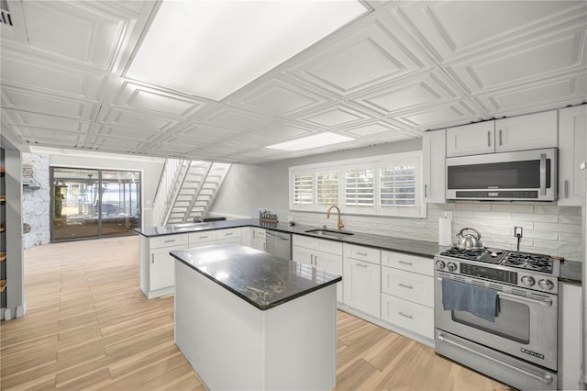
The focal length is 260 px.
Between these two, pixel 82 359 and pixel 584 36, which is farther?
pixel 82 359

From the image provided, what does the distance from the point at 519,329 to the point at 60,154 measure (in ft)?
34.2

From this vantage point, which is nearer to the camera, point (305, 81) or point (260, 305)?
point (260, 305)

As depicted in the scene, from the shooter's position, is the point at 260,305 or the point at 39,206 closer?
the point at 260,305

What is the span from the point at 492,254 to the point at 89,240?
32.0 ft

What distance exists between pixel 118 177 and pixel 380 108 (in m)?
9.16

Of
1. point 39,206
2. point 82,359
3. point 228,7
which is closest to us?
point 228,7

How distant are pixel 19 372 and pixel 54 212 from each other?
705 cm

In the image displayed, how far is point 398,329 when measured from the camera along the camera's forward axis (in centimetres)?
288

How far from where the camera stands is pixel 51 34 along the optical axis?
47.0 inches

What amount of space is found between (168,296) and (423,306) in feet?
11.3

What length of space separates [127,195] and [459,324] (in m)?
9.73

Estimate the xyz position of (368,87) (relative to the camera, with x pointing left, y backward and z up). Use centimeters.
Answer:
(-52, -179, 75)

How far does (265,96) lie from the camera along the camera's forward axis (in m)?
1.94

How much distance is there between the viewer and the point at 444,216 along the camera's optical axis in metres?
3.13

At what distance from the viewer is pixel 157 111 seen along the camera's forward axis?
2277mm

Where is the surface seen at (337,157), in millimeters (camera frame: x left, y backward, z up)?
(-738, -4285, 632)

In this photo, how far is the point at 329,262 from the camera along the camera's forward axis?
3.52m

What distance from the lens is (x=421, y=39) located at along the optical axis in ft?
4.15

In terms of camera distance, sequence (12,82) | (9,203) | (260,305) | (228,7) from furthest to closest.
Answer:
(9,203) → (12,82) → (260,305) → (228,7)

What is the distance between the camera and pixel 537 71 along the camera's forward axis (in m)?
1.56

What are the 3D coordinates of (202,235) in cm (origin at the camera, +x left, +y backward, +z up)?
(151, -428, -66)

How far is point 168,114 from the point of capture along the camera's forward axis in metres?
2.35
